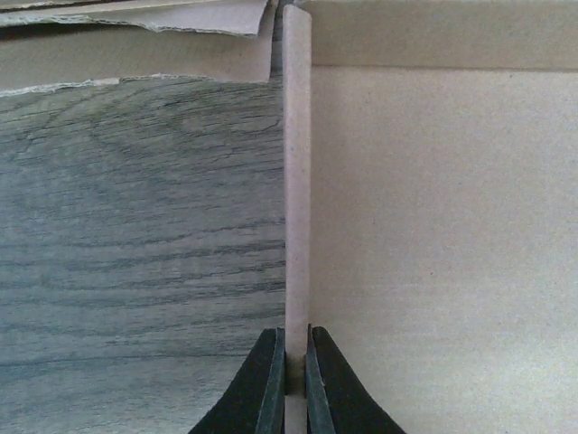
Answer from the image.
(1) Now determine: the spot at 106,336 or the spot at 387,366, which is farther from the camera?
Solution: The spot at 106,336.
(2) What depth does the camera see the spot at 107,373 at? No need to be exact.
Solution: 0.15 metres.
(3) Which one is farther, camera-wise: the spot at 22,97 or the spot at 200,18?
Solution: The spot at 22,97.
